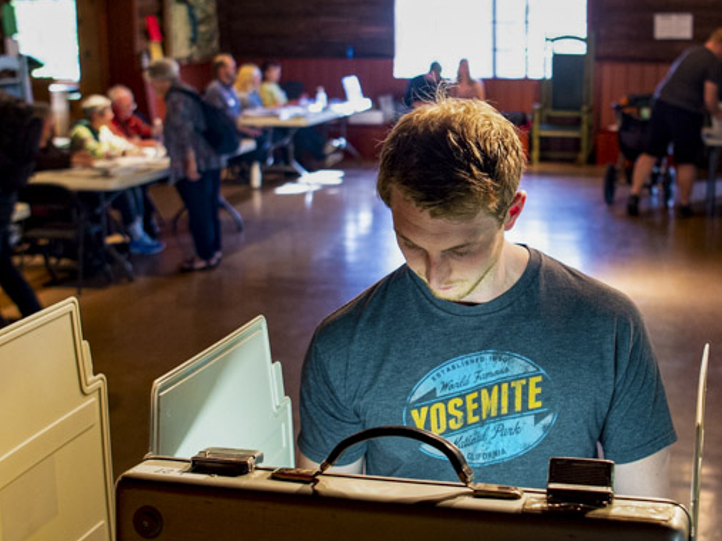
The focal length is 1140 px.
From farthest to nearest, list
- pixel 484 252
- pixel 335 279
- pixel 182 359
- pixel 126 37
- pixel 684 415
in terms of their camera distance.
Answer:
pixel 126 37
pixel 335 279
pixel 182 359
pixel 684 415
pixel 484 252

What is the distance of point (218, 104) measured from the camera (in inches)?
331

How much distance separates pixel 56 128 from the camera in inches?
415

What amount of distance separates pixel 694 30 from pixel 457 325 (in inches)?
498

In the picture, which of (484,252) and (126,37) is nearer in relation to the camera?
(484,252)

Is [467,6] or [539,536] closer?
[539,536]

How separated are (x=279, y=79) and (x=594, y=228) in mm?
7051

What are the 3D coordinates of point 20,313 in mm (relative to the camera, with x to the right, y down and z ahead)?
(-1806, 229, 6374)

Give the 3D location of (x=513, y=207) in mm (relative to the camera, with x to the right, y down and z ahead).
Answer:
(238, -99, 1757)

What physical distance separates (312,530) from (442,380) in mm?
603

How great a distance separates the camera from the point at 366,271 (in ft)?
25.5

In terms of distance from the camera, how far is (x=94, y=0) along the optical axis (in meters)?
12.9

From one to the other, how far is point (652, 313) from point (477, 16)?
8.54 m

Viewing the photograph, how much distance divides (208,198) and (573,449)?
251 inches

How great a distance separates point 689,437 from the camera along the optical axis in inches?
195

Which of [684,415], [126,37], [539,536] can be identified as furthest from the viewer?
[126,37]

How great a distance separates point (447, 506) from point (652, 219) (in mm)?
8688

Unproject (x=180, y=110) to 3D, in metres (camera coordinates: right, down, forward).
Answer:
(-1.17, -1.05, 7.59)

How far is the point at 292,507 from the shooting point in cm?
118

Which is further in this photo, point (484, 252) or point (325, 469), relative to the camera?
point (484, 252)

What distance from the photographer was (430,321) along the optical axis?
5.80 feet

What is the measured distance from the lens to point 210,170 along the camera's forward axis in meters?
7.88

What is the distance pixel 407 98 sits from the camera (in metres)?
2.56
